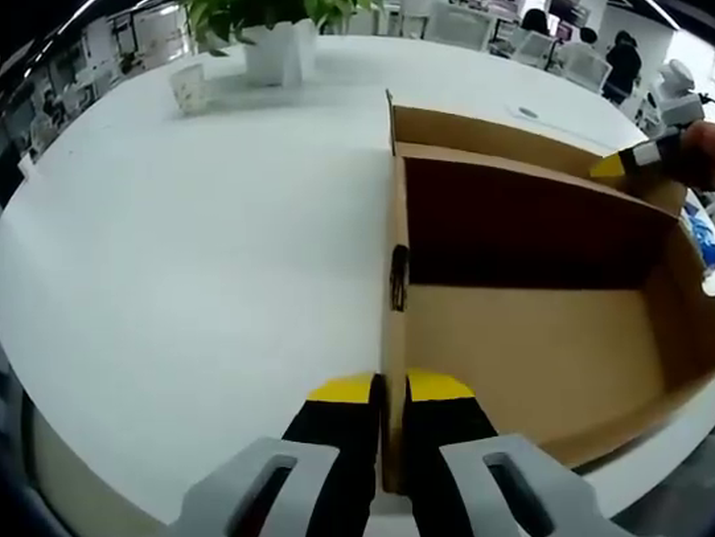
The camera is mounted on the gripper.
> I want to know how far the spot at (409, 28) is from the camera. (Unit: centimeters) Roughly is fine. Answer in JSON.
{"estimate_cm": 157}
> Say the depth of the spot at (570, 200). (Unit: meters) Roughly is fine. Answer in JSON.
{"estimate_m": 0.14}
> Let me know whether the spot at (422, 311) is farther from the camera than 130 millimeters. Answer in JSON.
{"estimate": true}
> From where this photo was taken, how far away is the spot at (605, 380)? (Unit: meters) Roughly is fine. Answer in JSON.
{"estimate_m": 0.14}
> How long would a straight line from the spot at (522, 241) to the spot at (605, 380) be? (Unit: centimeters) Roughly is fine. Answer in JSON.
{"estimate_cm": 14}
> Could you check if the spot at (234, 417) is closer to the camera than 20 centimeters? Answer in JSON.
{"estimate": true}
